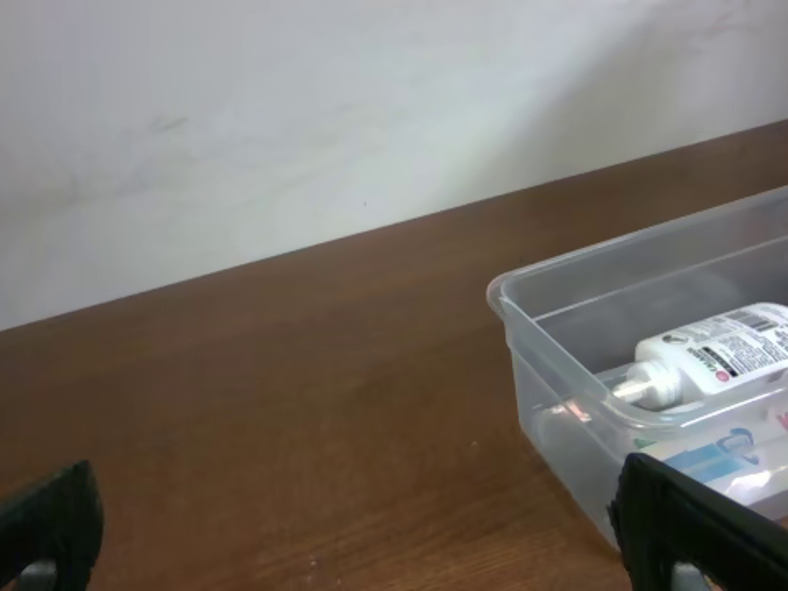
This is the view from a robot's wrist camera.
> I want to know the distance between the gripper fingertips and the container at (760,248). Use inches.
approximately 14.4in
